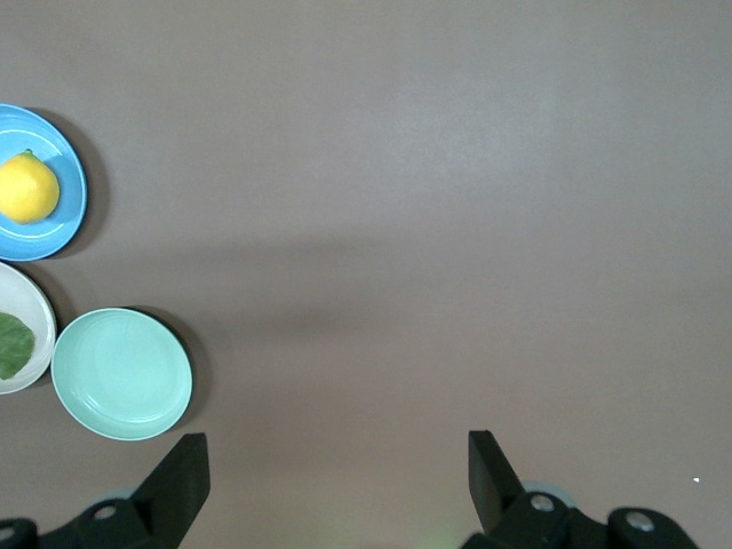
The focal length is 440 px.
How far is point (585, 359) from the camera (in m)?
0.606
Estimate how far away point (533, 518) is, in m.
0.098
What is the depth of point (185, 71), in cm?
54.8
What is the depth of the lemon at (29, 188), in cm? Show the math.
Physical size ≈ 8.9 cm
Edges: (29, 150), (29, 222)
Size in the image = 222 − 150 = 72 px
Distance from the camera = focal length × physical size ÷ size in the image = 440 × 8.9 ÷ 72 = 54.4 cm
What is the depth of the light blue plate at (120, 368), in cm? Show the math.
Physical size ≈ 19.9 cm
Edges: (53, 374), (191, 374)
Size in the image = 191 − 53 = 138 px
Distance from the camera = focal length × physical size ÷ size in the image = 440 × 19.9 ÷ 138 = 63.4 cm
